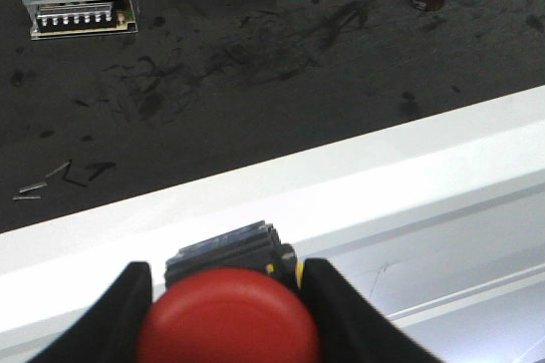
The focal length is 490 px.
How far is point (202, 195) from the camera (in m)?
0.296
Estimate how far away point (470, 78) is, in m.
0.383
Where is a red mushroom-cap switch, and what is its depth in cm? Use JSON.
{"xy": [228, 351], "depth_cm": 8.9}
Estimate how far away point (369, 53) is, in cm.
40.9
